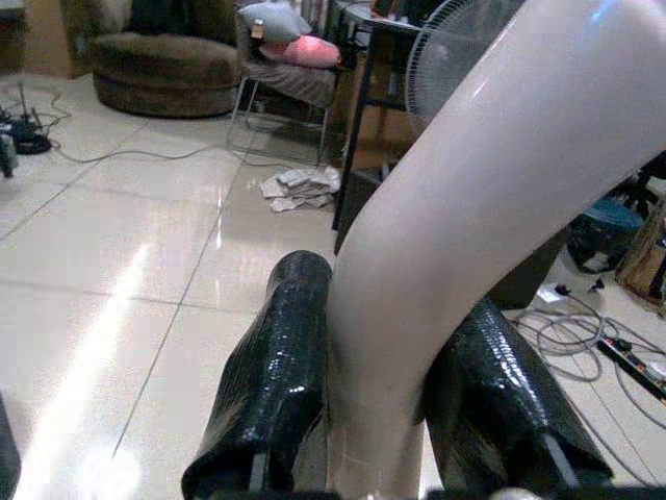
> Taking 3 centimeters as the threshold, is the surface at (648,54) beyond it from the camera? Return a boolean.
True
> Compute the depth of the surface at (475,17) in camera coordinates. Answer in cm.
90.2 centimeters.
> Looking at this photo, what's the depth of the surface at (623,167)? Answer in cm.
8.5 centimeters.
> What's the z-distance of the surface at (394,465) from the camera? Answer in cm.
8.2 centimeters.
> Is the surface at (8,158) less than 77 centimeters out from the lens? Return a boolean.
False
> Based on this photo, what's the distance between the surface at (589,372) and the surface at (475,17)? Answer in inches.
35.6 inches.
